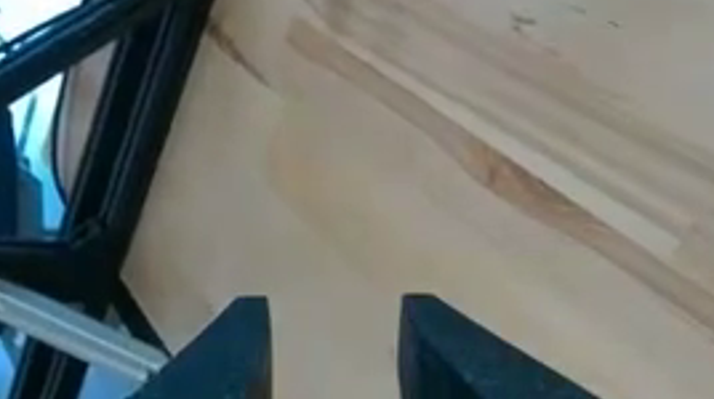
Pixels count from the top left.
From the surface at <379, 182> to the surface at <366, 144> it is 2.1 cm.
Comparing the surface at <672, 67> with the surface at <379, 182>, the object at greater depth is the surface at <379, 182>.
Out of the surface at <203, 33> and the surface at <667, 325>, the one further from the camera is the surface at <203, 33>.
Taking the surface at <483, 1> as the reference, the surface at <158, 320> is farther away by 18.4 cm.
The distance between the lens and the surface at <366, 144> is 42.4 cm.
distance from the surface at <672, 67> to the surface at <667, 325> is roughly 8.9 cm
